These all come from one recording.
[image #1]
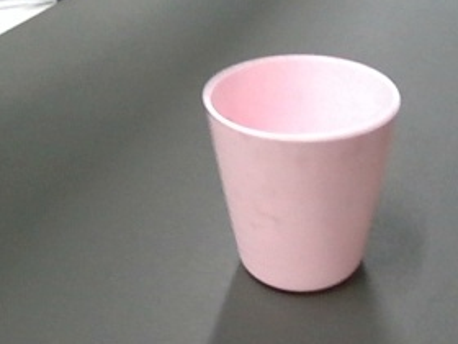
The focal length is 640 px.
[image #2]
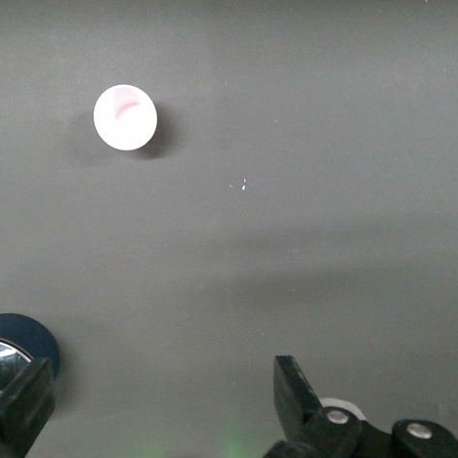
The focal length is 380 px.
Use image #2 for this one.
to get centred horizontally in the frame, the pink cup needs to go right.
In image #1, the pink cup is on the right.
